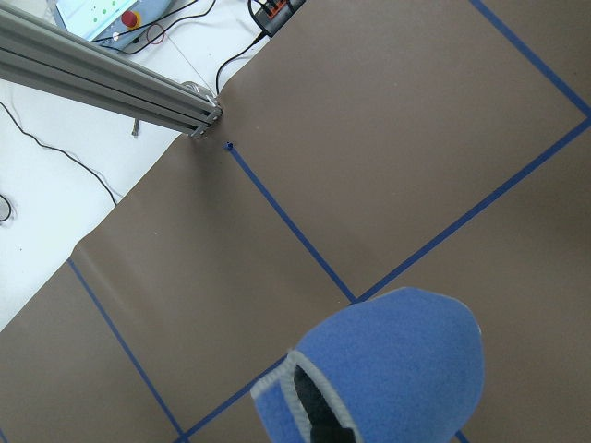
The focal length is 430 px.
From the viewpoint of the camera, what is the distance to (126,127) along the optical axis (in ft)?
2.96

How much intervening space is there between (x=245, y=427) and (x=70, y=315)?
40.8 centimetres

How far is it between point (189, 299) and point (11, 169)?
63.4 cm

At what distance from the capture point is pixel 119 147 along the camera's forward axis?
0.91 meters

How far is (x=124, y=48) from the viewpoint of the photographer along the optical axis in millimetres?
877

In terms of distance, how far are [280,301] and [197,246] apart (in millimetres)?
173

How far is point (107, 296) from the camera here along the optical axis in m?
0.80

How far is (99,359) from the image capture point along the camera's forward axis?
31.79 inches

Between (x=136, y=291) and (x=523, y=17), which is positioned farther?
(x=136, y=291)

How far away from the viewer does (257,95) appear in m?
0.68

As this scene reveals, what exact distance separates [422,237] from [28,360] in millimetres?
820

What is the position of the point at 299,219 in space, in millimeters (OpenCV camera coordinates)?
(5, -2, 664)

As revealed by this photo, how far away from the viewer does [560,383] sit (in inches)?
21.48

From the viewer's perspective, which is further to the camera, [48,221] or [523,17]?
[48,221]

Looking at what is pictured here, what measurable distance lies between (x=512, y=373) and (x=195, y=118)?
0.58 metres

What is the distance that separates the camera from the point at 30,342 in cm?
86.9

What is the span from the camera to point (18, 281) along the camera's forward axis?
102.1 centimetres

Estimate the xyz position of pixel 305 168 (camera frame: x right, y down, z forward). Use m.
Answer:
(0.013, -0.080, 0.658)

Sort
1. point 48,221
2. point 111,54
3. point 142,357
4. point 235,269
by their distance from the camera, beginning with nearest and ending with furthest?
point 111,54 < point 235,269 < point 142,357 < point 48,221

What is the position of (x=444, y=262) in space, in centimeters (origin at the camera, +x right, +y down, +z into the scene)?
(20.5, 5.9, 59.2)

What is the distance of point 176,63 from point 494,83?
59.5 centimetres

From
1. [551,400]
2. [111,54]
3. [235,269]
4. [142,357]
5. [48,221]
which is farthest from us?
[48,221]
